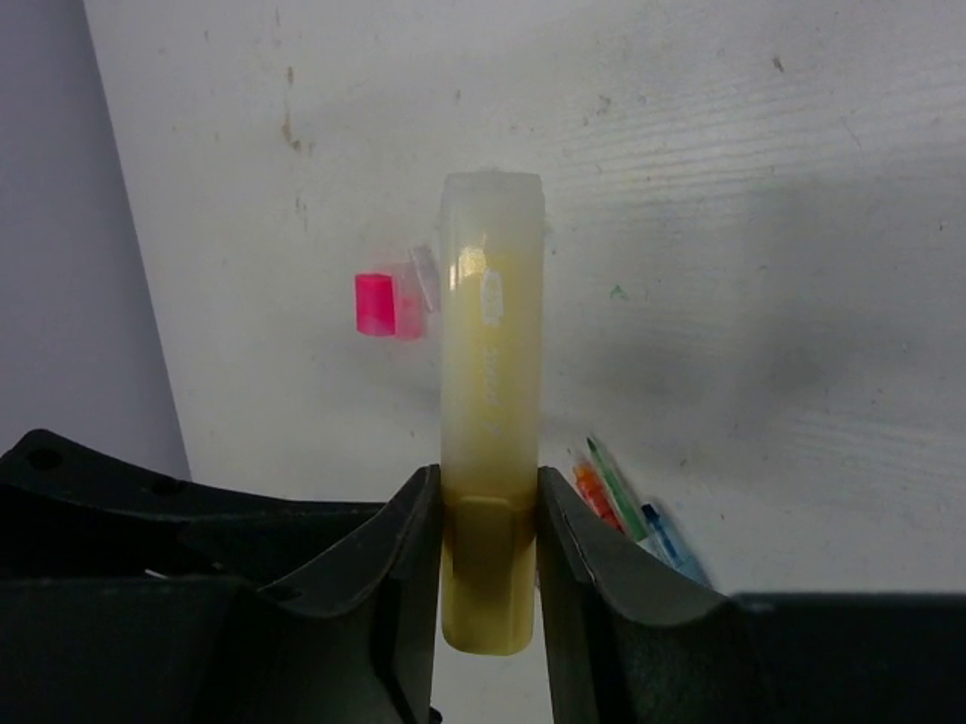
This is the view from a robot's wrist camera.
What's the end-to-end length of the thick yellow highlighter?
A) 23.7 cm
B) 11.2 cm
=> B
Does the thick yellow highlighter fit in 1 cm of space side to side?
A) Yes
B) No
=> B
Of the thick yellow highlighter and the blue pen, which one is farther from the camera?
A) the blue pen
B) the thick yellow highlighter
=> A
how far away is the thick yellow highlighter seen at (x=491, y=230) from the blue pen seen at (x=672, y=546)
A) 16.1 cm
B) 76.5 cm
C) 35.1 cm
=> A
